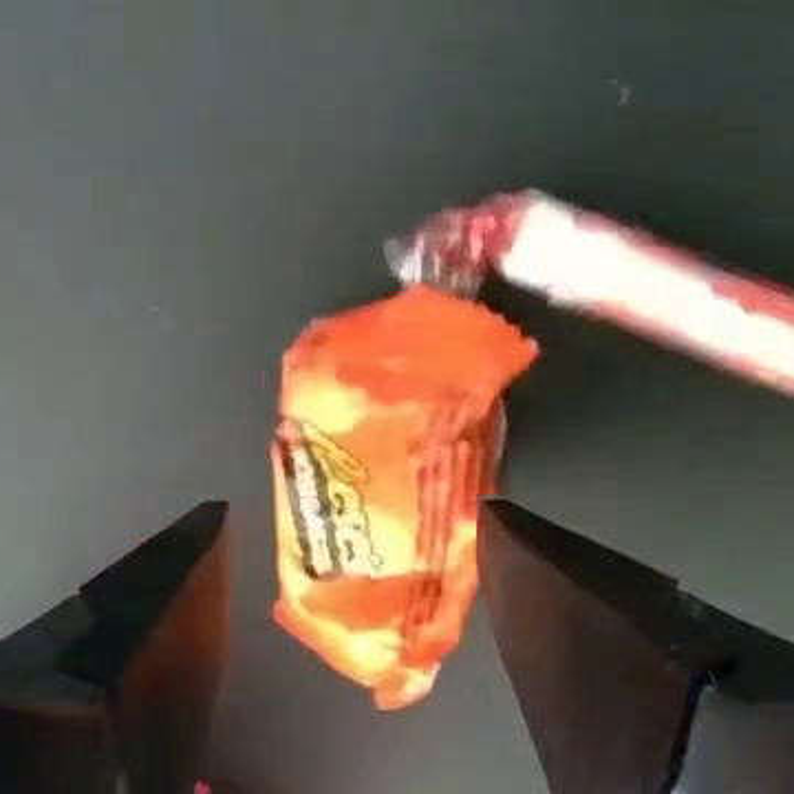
What's the left-right, up-down, front-back correction to get the jaws on the orange-wrapped candy @ (378, 508), in m?
Answer:
right 0.001, up 0.004, back 0.000
Sideways and up-down adjustment to point the claw at the pale stick candy @ (720, 320), in m?
Answer:
right 0.042, up 0.035
